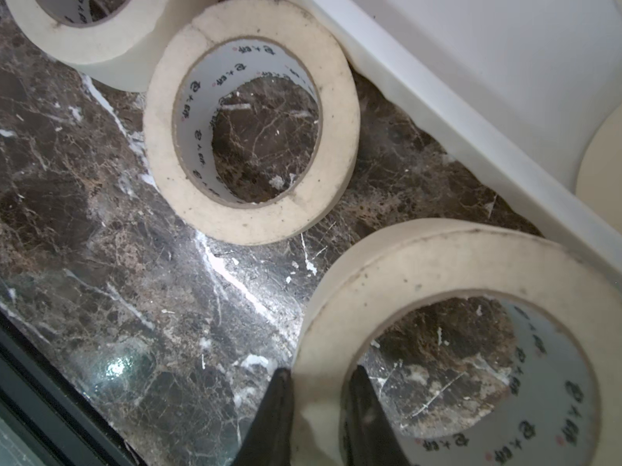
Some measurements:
The point at (474, 388): less than 0.1m from camera? no
The point at (272, 15): less than 0.09m from camera? no
The point at (579, 339): less than 0.13m from camera? yes
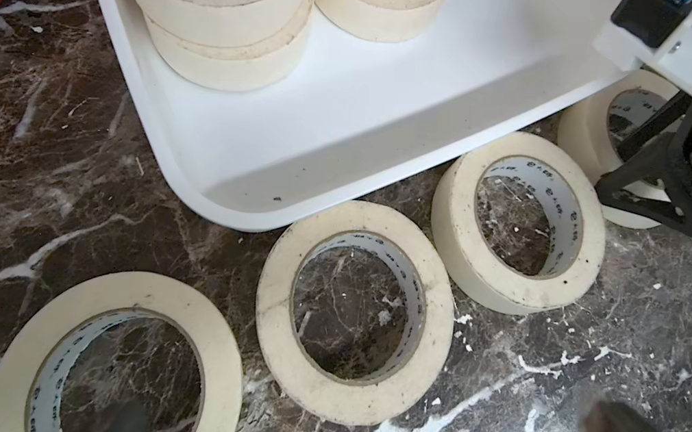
The point at (653, 379): less than 0.2m from camera? no
The point at (136, 246): less than 0.4m from camera? yes
The point at (685, 99): less than 0.21m from camera? no
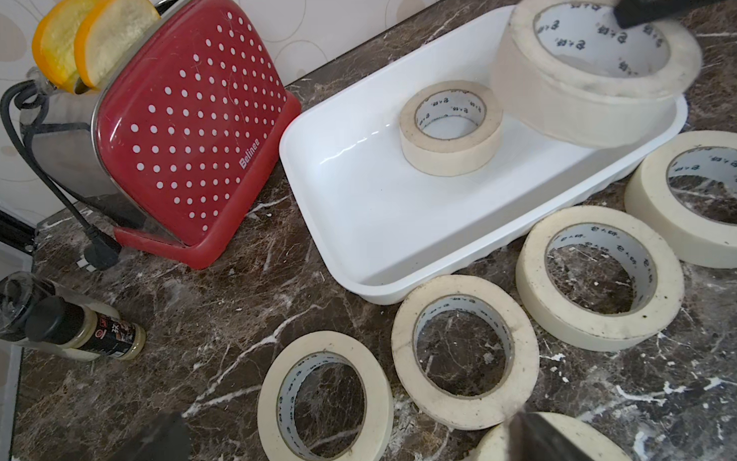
The point at (353, 3): less than 0.3m from camera? no
The point at (134, 133): less than 0.5m from camera? yes
The point at (314, 353): less than 0.16m from camera? no
